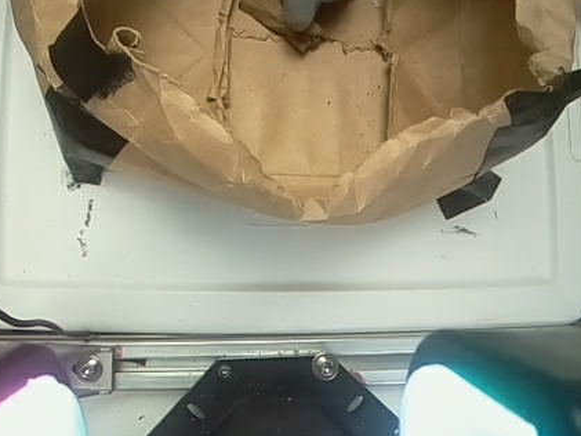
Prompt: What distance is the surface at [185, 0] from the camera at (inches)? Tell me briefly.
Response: 10.9 inches from the camera.

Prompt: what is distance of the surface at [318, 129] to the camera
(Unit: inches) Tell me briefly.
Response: Roughly 11.3 inches from the viewpoint.

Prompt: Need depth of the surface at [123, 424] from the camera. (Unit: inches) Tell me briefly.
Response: 10.1 inches from the camera.

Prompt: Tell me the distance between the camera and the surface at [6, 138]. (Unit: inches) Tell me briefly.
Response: Its depth is about 10.0 inches.

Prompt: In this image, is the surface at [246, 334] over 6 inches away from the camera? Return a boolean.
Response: True

